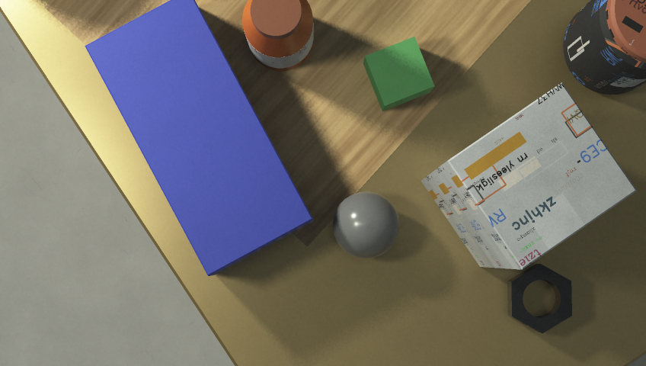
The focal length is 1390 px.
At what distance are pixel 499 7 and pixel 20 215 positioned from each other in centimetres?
87.4

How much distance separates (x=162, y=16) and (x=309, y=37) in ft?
0.303

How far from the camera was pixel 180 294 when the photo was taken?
1634 mm

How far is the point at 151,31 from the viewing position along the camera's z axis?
0.860 m

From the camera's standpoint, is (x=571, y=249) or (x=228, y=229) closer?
(x=228, y=229)

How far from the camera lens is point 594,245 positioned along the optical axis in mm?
912

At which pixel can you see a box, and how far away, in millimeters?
(199,134), 857 millimeters

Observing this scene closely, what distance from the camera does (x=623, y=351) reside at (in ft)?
2.981

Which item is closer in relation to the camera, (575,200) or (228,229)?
(575,200)

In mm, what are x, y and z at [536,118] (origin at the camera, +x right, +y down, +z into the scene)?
(111, -33, 722)

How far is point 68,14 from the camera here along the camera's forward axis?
91.9 cm

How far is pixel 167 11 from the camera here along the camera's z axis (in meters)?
0.861

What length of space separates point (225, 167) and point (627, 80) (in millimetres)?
250

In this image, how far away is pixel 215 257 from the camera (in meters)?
0.853

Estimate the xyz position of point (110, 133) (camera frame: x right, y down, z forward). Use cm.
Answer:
(-14.0, -3.2, 91.6)

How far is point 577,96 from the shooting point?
917 mm

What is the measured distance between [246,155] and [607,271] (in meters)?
0.251

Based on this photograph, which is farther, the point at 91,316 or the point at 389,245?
the point at 91,316
